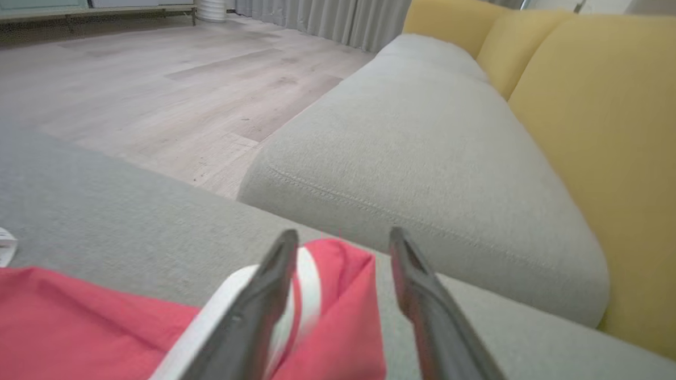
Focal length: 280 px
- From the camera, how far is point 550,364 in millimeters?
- From the lens, point 550,364 is about 190 millimetres away.
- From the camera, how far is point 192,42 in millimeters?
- From the lens, point 192,42 is about 2051 millimetres away.
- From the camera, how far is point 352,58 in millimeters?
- From the lens, point 352,58 is about 2730 millimetres away.
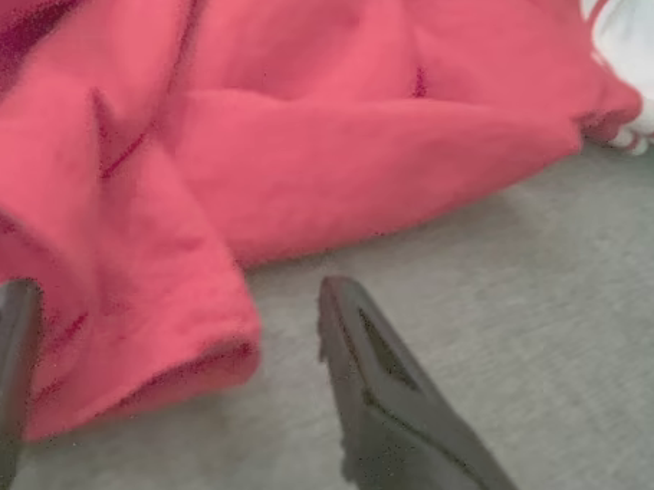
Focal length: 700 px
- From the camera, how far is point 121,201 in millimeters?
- From the lens, point 121,201 is about 122 millimetres away.
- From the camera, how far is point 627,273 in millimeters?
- From the lens, point 627,273 is about 205 millimetres away.
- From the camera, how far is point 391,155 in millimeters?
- From the lens, point 391,155 is about 154 millimetres away.
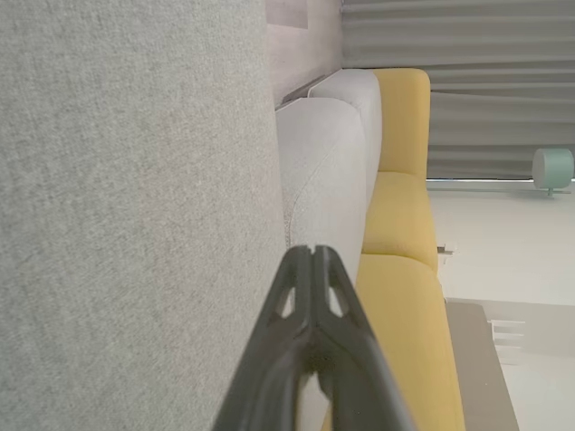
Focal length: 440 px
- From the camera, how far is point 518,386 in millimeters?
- From the lens, point 518,386 is about 1812 millimetres away.
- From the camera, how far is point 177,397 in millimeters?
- From the lens, point 177,397 is about 215 millimetres away.
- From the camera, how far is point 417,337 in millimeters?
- From the lens, point 417,337 is about 1260 millimetres away.
